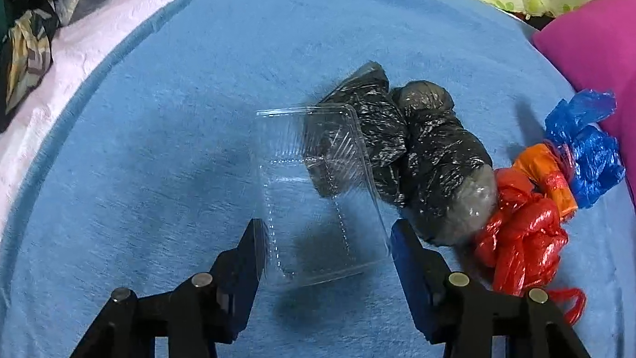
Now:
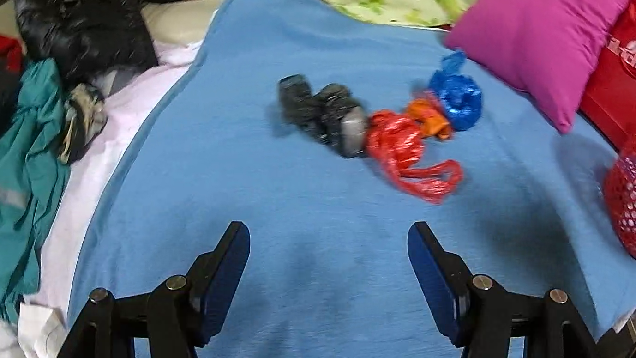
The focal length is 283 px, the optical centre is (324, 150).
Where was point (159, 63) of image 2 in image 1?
out of view
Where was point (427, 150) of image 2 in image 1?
hidden
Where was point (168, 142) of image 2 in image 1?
[106, 136]
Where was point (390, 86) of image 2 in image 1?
[490, 95]
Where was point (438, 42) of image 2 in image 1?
[527, 38]
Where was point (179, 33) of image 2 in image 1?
out of view
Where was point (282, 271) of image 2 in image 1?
out of view
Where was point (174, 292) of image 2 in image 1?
on the gripper
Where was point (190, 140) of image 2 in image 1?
[141, 140]
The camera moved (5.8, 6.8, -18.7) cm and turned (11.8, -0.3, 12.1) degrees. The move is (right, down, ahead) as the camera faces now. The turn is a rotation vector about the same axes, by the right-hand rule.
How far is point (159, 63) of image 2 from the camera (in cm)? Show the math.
Same point in image 1: out of view, so can't triangulate
Depth by eye ≈ 56.3 cm
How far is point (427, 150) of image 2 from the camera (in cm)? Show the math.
Same point in image 1: hidden, so can't triangulate
Depth by eye ≈ 34.0 cm
